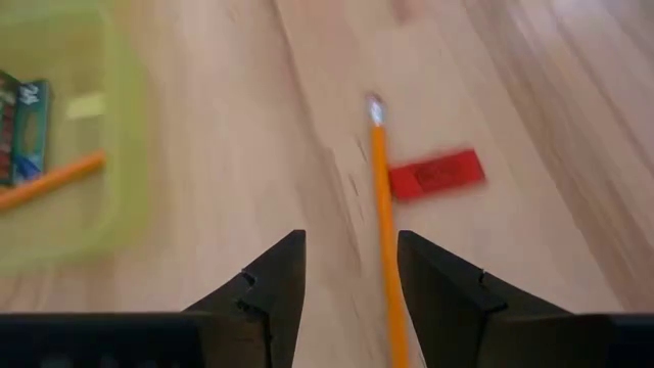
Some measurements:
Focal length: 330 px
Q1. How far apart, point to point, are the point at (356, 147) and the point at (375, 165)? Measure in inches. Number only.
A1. 0.7

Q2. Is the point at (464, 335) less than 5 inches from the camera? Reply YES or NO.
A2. YES.

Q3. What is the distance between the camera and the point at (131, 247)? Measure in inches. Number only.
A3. 6.9

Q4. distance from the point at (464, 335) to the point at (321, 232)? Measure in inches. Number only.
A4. 4.2

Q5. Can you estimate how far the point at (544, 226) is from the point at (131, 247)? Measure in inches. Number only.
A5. 8.4

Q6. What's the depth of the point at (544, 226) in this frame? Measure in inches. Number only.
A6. 6.6

